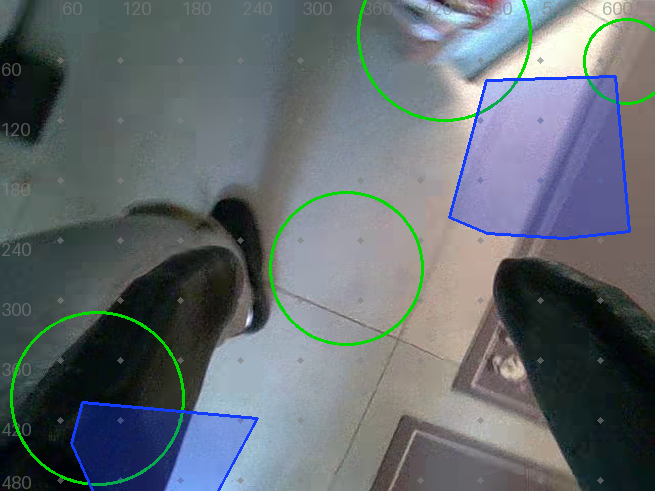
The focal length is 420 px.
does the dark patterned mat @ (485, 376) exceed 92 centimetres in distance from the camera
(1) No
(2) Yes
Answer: 1
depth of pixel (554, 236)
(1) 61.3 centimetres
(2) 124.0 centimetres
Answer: 1
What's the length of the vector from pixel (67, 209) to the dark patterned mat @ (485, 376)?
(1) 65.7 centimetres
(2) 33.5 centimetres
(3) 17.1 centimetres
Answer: 1
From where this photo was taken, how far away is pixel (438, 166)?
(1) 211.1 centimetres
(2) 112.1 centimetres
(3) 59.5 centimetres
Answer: 3
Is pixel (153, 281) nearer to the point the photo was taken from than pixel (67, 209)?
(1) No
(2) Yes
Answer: 2
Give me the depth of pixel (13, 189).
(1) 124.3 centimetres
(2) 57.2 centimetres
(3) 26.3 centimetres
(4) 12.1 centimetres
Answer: 2
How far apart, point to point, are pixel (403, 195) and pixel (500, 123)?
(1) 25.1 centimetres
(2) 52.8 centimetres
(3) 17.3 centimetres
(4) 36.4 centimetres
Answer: 3
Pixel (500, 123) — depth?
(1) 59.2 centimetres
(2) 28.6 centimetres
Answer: 1
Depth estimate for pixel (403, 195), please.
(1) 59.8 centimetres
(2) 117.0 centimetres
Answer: 1
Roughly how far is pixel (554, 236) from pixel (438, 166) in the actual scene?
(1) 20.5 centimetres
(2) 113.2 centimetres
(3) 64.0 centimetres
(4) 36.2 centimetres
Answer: 1
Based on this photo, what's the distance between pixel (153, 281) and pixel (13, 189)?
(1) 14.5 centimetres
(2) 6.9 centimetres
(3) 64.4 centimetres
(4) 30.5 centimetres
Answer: 3
